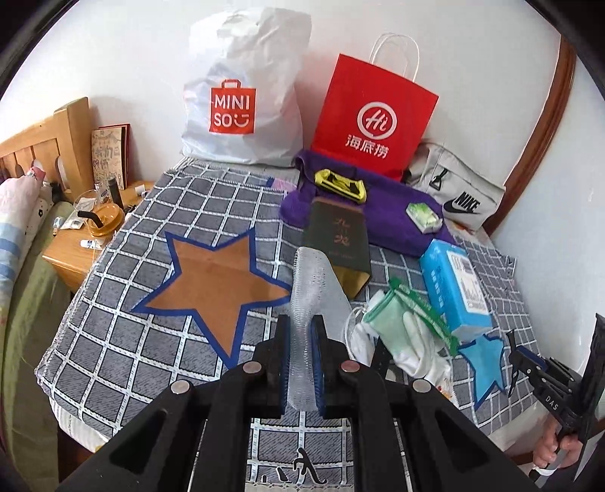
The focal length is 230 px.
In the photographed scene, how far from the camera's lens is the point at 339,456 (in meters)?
0.164

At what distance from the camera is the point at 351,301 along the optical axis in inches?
11.37

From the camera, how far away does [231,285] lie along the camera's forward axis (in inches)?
10.28

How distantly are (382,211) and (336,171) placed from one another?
12.7cm

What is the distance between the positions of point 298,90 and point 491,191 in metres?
0.587

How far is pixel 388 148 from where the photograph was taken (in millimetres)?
437

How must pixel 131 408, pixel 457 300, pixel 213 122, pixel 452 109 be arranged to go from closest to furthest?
pixel 131 408 < pixel 457 300 < pixel 213 122 < pixel 452 109

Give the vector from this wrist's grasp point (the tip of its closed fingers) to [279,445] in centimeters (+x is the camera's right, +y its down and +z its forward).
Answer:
(-1.8, 13.3, 3.4)

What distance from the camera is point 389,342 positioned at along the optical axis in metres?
0.227

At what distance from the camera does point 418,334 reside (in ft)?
0.727

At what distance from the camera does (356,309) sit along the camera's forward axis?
0.281m

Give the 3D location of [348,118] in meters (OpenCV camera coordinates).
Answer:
(0.100, -0.294, 0.399)

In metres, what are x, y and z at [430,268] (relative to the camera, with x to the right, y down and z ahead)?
(0.214, 0.008, 0.335)

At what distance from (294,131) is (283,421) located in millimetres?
465

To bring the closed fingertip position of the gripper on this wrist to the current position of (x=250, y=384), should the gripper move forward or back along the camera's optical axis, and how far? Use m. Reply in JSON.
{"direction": "back", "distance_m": 0.061}

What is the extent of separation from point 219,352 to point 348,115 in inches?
18.35

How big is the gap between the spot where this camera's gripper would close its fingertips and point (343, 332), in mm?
42

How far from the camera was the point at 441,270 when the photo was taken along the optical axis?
30.6cm

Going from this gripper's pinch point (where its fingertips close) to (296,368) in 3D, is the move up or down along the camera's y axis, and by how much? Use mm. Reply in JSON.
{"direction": "down", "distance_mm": 21}

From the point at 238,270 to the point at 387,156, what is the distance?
16.02 inches

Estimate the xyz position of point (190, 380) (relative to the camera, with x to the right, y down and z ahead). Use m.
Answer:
(-0.103, 0.112, 0.184)

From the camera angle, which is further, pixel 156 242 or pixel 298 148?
pixel 298 148

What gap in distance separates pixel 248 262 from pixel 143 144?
599 millimetres

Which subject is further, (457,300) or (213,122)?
(213,122)

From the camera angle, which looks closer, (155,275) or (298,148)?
(155,275)

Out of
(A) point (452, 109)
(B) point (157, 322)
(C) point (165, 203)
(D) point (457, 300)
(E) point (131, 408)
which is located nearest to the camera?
(E) point (131, 408)

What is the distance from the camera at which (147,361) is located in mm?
178
